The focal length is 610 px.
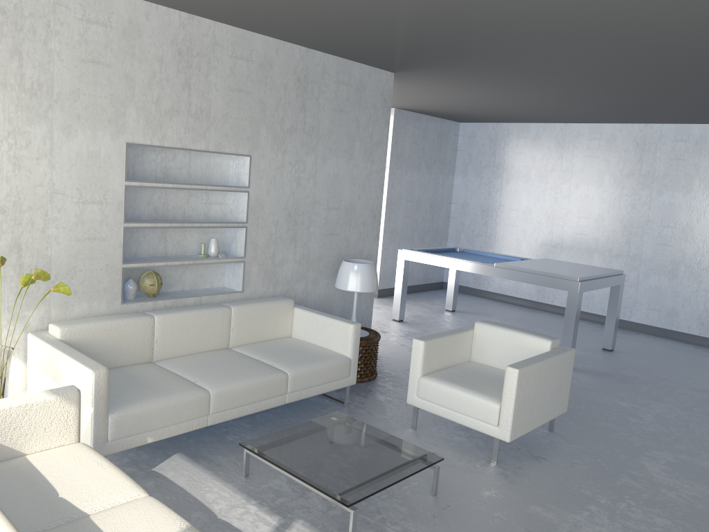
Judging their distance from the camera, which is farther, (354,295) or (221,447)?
(354,295)

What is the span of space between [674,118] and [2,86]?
21.0 ft

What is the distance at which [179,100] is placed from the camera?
152 inches

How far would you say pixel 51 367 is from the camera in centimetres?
317

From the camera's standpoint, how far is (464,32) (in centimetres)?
372

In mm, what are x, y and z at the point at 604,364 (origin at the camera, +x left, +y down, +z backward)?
(-2416, 948, -5942)

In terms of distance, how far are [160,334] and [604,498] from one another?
270cm

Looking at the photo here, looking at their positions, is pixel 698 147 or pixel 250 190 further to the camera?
pixel 698 147

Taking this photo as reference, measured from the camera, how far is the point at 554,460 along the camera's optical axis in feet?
12.2

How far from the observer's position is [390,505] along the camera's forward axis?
9.96ft

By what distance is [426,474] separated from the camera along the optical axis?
3.39 m

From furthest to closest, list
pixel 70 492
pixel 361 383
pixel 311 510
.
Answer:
pixel 361 383 → pixel 311 510 → pixel 70 492

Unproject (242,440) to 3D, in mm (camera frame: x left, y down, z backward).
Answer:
(657, 1027, -3608)

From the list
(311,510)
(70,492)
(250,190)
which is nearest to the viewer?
(70,492)

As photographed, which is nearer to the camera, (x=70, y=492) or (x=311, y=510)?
(x=70, y=492)

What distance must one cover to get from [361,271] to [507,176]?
4.58 meters

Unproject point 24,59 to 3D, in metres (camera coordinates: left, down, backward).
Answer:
(1.71, -1.07, -3.18)

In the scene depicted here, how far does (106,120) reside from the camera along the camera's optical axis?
354 centimetres

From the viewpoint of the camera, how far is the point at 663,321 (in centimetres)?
730

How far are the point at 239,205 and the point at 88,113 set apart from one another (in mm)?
1254

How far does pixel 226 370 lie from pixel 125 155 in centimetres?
142

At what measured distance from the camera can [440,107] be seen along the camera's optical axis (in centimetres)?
748

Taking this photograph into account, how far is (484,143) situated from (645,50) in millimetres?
5058
